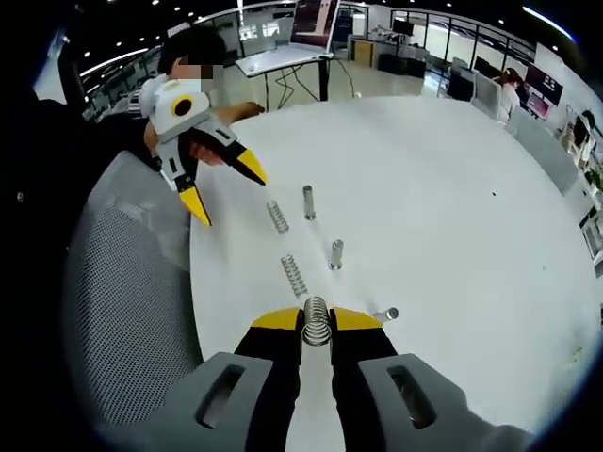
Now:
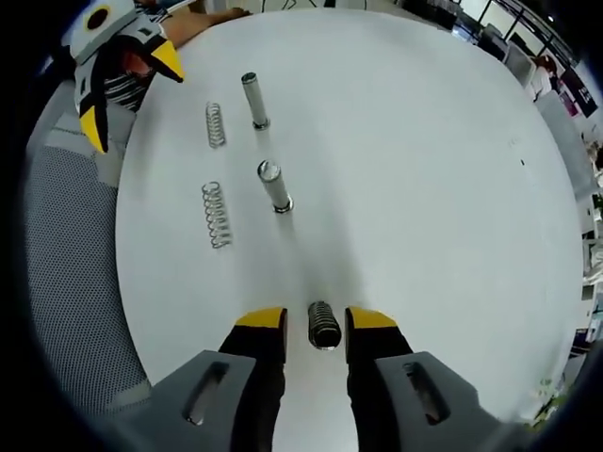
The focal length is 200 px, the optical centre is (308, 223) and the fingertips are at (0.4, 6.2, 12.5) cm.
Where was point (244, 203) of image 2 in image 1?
[310, 268]
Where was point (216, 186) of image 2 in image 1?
[290, 258]
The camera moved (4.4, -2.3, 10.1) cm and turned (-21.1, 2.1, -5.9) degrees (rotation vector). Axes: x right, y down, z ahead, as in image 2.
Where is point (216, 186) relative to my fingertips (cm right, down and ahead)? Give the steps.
Same point in image 1: (290, 258)
Lens distortion: too large to triangulate
Depth by eye: about 15.5 cm
Right of the camera: about -7.8 cm
Down from the camera: about -3.1 cm
From the fingertips = (right, down, depth) - fingertips = (-7.8, -3.1, 15.5) - (0.4, 6.2, 12.5) = (-8.2, -9.3, 3.0) cm
Between the fingers? no
